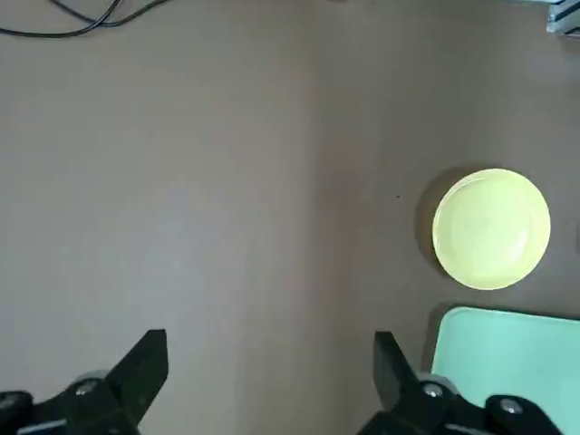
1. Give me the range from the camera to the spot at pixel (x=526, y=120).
53.4 cm, roughly.
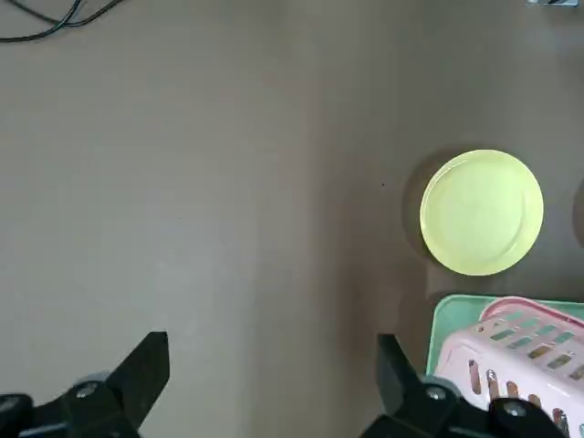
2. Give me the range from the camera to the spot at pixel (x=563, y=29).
50.6 cm, roughly.
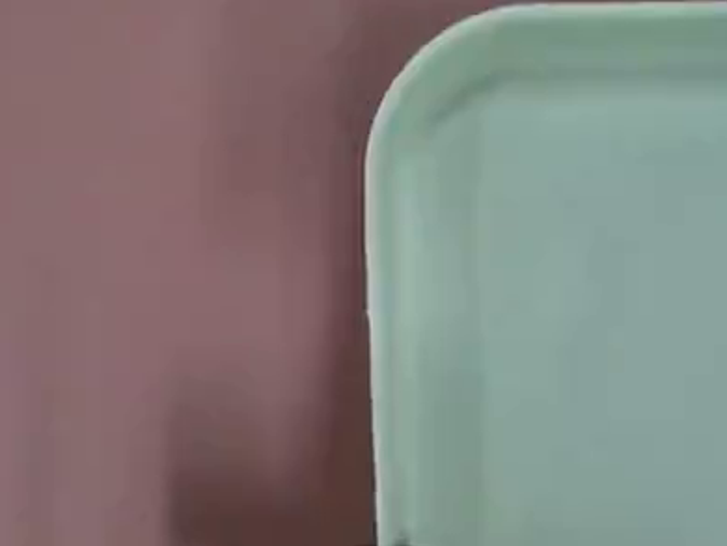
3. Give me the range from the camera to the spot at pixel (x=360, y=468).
16.4 cm, roughly.
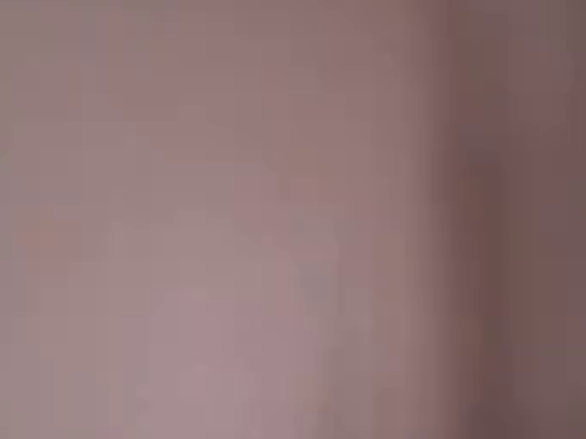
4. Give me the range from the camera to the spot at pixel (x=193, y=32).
53.5 cm, roughly.
